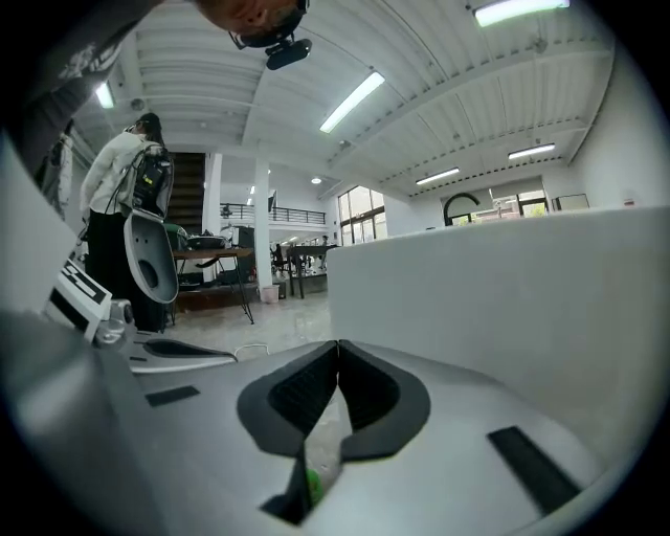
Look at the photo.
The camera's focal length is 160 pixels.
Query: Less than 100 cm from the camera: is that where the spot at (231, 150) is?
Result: no
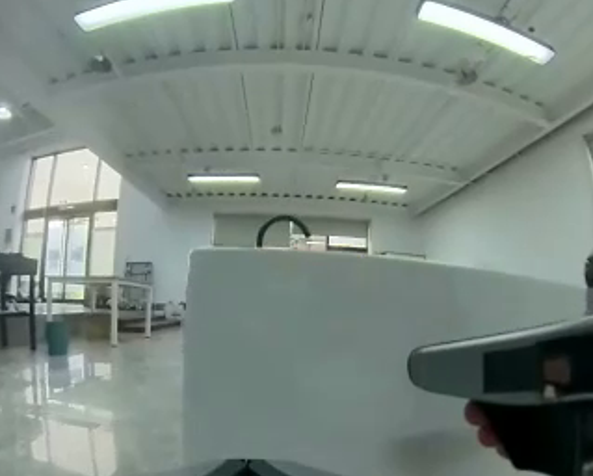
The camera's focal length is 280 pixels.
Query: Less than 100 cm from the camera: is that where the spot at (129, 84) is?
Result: no
